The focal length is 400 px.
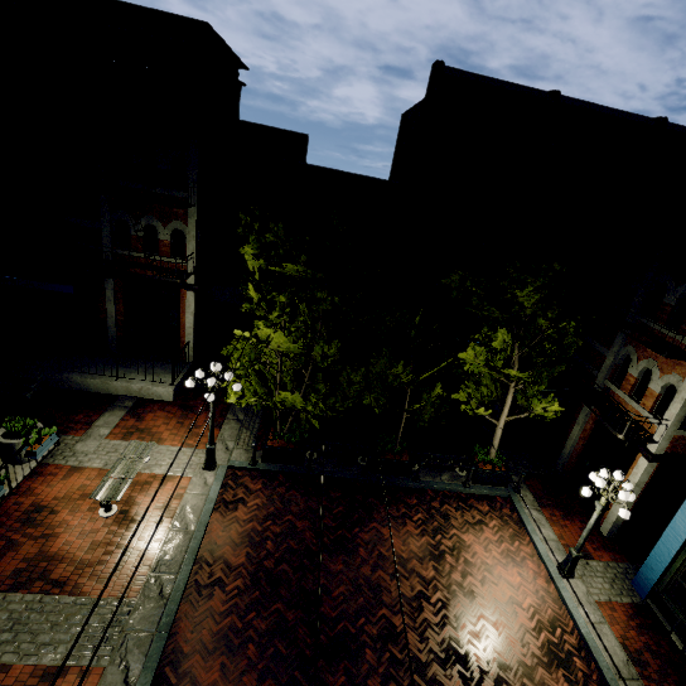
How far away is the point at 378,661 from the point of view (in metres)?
8.69

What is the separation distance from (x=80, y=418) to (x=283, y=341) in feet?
27.2

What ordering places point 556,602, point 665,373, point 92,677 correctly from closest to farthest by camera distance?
point 92,677, point 556,602, point 665,373

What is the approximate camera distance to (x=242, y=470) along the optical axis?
13184mm

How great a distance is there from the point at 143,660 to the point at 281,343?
282 inches

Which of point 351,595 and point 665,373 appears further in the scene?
point 665,373

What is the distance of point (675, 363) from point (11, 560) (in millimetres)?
17674

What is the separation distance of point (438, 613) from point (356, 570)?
223 cm

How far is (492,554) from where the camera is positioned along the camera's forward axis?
11.6 metres

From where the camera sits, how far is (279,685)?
8.08 m

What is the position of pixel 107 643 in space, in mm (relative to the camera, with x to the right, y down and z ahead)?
(-4583, 5886, 8235)

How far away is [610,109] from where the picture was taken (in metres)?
16.6

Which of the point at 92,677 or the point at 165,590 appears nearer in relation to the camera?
the point at 92,677

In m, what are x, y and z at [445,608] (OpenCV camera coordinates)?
(2.58, 6.59, 9.95)

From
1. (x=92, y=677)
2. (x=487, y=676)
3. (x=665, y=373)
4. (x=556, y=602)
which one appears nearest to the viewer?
(x=92, y=677)

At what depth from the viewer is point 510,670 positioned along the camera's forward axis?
8.87m

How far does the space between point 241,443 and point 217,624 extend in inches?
232

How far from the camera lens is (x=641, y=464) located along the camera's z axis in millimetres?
11753

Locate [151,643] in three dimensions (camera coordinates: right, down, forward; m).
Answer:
(-3.78, 5.99, 8.33)

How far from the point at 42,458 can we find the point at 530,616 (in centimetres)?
1412

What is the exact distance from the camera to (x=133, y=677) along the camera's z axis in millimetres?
7789

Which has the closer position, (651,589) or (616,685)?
(616,685)

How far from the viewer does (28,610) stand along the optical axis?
8.58m
